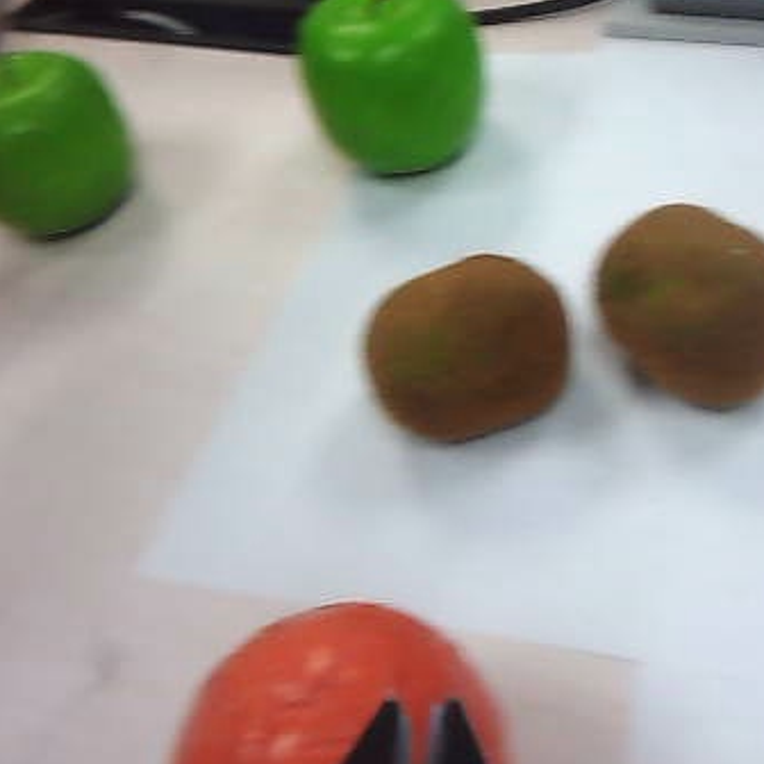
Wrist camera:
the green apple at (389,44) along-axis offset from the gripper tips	13in
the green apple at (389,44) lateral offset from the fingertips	left: 2in
